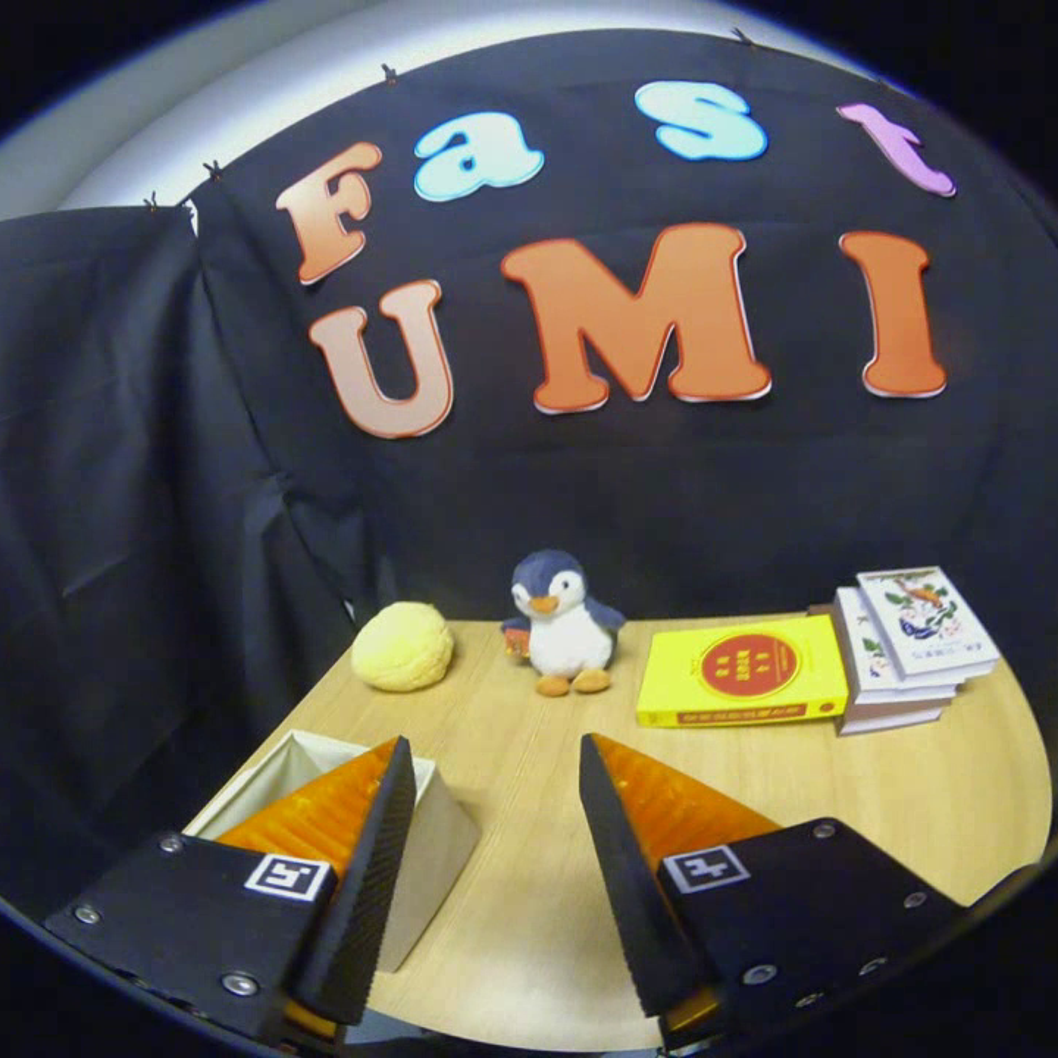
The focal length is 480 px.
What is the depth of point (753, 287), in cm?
49.7
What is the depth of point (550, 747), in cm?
57.1
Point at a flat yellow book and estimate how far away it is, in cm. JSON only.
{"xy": [741, 672], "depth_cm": 53.2}
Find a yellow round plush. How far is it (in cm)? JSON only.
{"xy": [403, 647], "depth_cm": 69.3}
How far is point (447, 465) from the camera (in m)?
0.89
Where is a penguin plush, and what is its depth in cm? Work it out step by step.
Pixel: (562, 626)
Edges: (518, 617), (616, 632)
Size in the image = sqrt((616 - 518)^2 + (632 - 617)^2) = 99 px
Physical size: about 13.9 cm
Distance = focal length * physical size / size in the image = 480 * 13.9 / 99 = 67.4 cm
